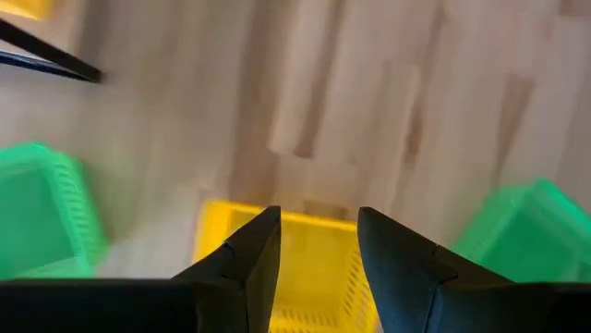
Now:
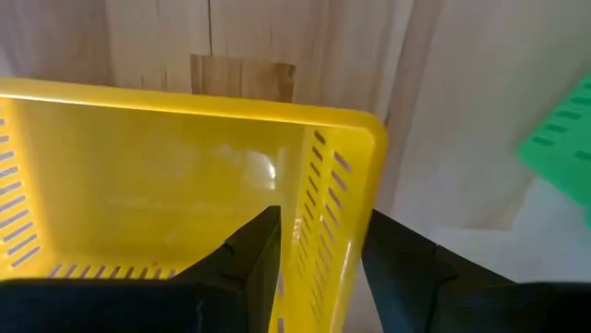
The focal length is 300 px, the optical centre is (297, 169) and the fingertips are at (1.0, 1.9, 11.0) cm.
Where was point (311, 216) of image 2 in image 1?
[353, 293]
